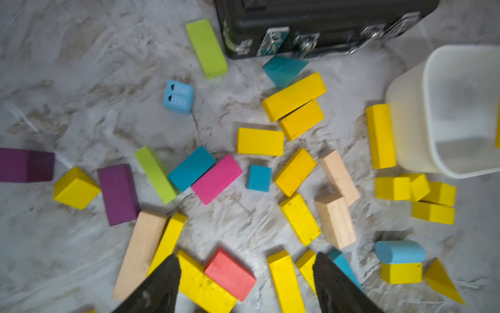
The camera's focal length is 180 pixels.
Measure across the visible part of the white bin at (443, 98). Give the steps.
True span ≈ 15.4 cm
Opposite edges: (442, 46), (442, 173)
Span in pixels = 173 - 46 = 127 px
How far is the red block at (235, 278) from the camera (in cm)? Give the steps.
True span ≈ 6.2 cm
Opposite edges: (210, 258), (250, 290)
Span in pixels = √((250 - 210)² + (290 - 258)²) = 51 px
Distance = focal length × true span / span in pixels = 180 × 6.2 / 51 = 21.9 cm
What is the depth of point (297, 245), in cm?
24.6
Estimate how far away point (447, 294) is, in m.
0.27
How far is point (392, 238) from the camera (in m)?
0.28
